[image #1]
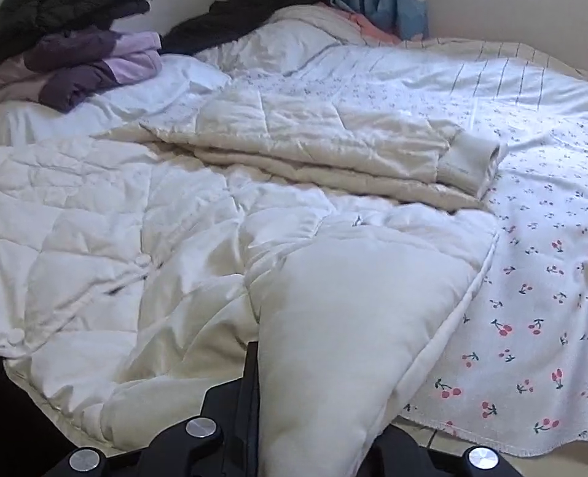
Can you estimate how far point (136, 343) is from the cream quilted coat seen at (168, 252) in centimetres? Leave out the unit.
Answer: 9.5
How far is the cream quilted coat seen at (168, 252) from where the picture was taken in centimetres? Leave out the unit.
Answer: 30.7
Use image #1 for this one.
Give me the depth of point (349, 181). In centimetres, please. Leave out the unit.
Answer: 40.2
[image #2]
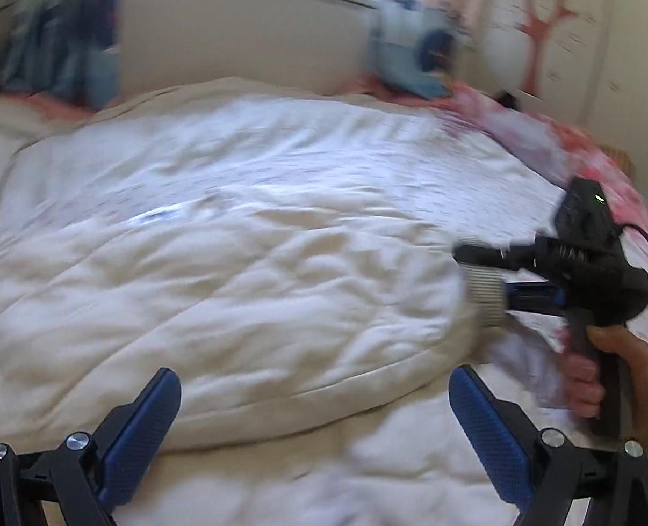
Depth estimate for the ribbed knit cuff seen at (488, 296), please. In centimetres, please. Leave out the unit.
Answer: 24.9
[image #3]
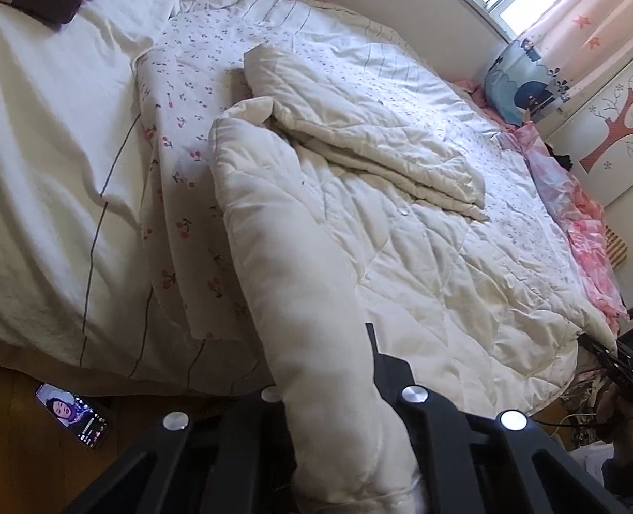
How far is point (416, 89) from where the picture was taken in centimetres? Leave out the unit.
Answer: 90.0
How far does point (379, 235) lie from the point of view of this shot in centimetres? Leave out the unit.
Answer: 32.7
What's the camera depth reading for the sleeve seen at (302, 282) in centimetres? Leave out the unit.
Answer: 9.8
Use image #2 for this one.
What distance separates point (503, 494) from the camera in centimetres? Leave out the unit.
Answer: 6.1
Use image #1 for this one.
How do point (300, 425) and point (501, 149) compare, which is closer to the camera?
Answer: point (300, 425)
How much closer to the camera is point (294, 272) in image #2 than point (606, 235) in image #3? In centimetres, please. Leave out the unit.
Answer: 85.6
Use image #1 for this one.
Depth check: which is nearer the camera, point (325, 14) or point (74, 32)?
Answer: point (74, 32)
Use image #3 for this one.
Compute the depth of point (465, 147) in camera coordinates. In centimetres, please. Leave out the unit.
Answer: 85.4
